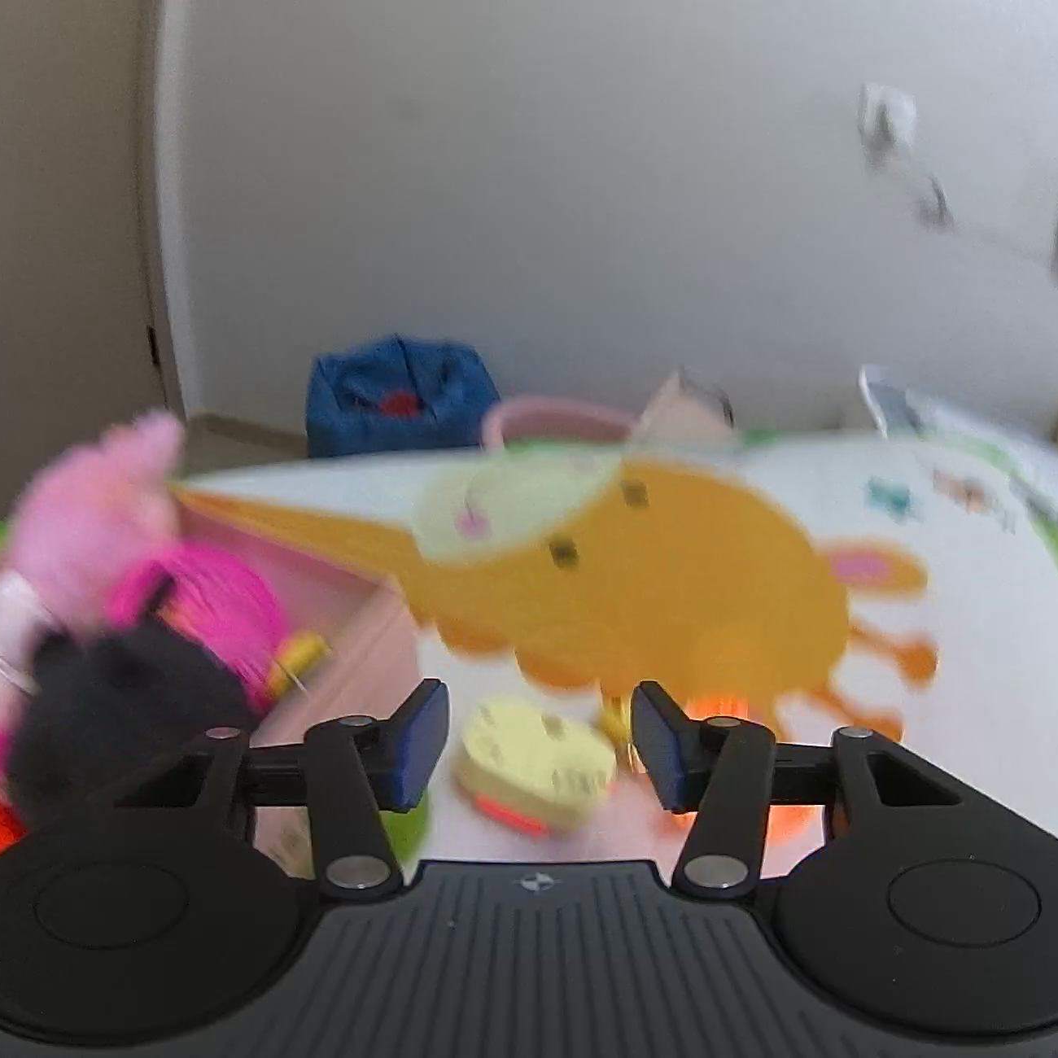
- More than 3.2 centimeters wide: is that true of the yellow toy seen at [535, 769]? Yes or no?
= yes
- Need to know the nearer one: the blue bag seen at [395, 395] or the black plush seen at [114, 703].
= black plush
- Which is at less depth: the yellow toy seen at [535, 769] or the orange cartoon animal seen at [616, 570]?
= yellow toy
